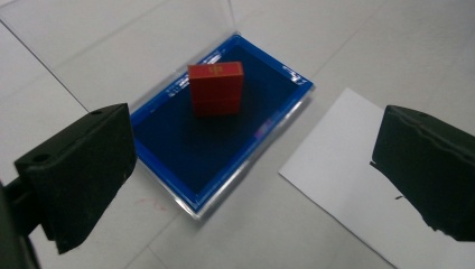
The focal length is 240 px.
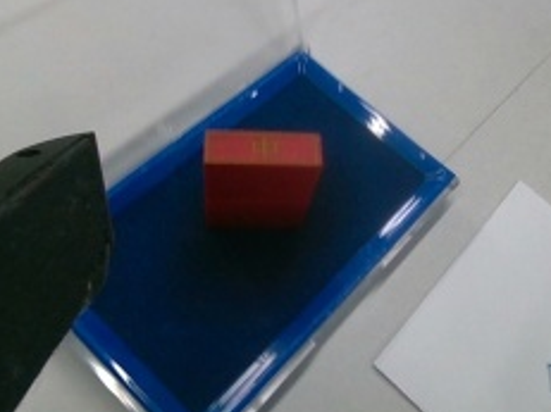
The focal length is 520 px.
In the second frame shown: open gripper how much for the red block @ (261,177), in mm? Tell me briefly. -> Close to 33 mm.
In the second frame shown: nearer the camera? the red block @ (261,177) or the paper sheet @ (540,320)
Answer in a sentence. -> The red block is closer.
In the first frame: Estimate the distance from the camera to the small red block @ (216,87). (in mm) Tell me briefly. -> Maybe 155 mm.
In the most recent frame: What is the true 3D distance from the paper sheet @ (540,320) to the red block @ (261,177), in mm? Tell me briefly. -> Best guess: 123 mm.
